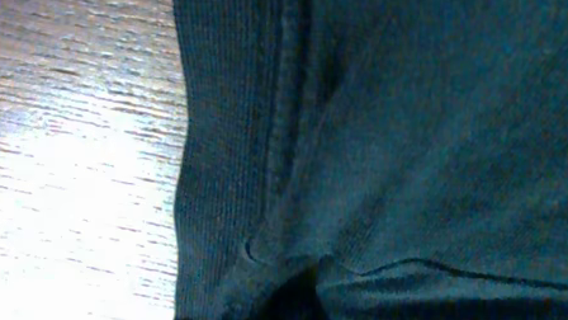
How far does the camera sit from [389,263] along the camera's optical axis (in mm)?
94

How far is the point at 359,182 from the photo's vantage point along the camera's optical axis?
3.33 inches

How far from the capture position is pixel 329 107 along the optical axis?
0.259 ft

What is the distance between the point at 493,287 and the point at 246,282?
0.059m

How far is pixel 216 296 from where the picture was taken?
101 millimetres

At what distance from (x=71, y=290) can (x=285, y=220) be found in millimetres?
67

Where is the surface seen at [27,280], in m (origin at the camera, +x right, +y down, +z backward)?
(-0.071, 0.033, -0.115)

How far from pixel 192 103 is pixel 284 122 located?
18mm

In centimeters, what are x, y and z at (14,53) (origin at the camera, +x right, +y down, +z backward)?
(-5.0, -2.0, -7.7)

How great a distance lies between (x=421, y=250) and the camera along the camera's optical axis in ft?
0.300

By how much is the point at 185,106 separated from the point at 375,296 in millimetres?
64

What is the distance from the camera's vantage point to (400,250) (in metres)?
0.092

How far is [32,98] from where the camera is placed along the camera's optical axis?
0.269 ft

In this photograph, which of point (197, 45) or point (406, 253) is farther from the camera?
point (406, 253)

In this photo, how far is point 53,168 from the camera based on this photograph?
9.1 cm

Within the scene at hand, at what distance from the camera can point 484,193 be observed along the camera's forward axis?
0.084 meters

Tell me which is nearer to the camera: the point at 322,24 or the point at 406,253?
the point at 322,24

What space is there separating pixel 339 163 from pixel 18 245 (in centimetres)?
8.6

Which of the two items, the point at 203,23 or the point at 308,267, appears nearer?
the point at 203,23

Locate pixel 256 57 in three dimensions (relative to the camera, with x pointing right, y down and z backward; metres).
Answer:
(-0.005, -0.018, -0.073)
